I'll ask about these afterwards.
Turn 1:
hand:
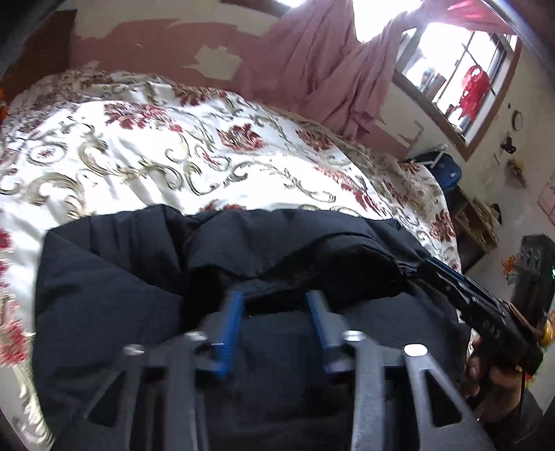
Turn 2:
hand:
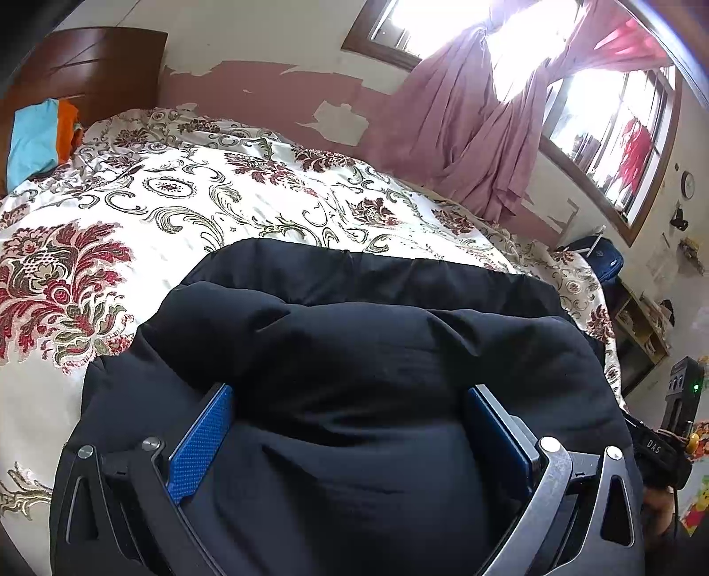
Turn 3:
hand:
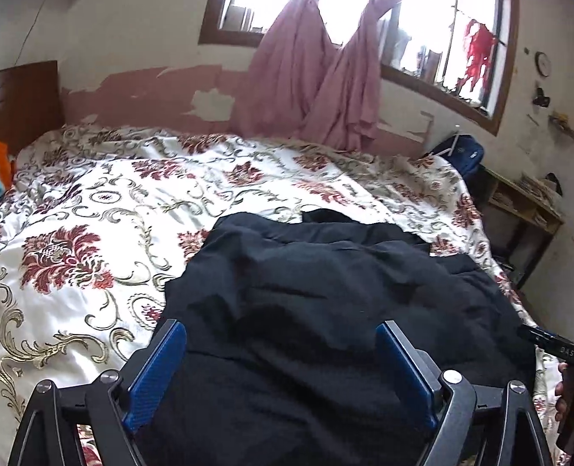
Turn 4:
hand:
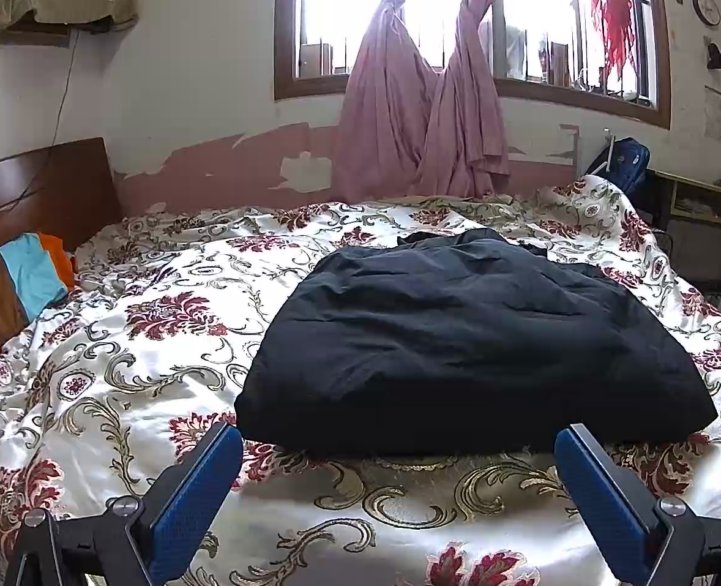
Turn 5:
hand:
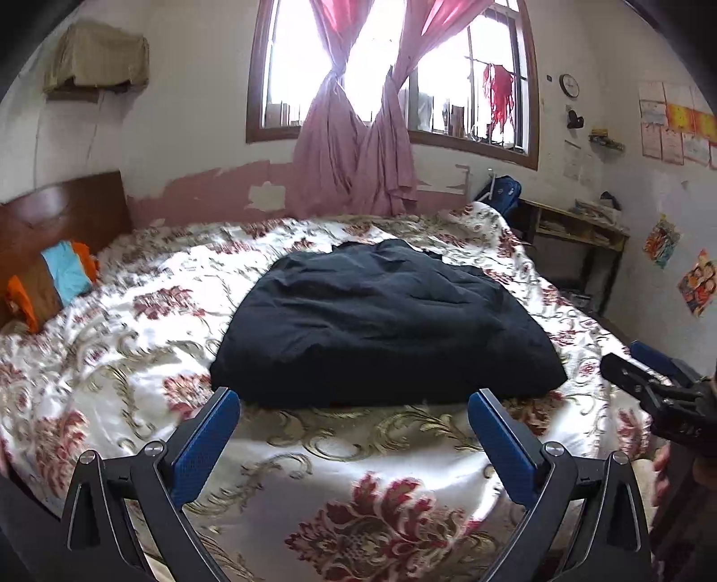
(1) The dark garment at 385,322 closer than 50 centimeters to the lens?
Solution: yes
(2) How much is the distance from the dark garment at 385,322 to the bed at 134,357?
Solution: approx 41.4 centimeters
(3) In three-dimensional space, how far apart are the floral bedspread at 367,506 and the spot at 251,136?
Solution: ~160.0 centimeters
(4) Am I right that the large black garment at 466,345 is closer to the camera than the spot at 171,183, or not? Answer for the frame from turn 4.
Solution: yes
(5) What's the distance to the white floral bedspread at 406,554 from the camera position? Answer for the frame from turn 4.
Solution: Around 22.1 centimeters.
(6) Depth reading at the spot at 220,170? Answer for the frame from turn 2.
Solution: Looks like 33.9 centimeters.
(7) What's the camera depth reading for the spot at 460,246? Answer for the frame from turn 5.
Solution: 115.7 centimeters.
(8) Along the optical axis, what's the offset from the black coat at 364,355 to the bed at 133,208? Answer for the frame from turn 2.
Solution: My estimate is 9.6 centimeters.
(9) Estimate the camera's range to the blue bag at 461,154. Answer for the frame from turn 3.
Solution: 107.1 centimeters or so.
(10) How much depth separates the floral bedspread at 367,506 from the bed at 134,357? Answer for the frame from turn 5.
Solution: by 14.0 centimeters
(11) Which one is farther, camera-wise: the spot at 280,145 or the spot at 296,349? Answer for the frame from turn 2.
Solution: The farther one is the spot at 280,145.
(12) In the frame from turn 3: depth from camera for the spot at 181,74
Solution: Maybe 103.1 centimeters.
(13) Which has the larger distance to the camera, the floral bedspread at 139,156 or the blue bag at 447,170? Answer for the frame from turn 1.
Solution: Probably the blue bag.
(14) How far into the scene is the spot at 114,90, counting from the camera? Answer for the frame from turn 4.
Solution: Estimated at 132.0 centimeters.
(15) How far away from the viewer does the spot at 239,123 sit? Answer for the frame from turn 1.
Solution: The camera is 53.6 centimeters from the spot at 239,123.
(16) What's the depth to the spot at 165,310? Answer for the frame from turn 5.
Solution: Maybe 46.7 centimeters.
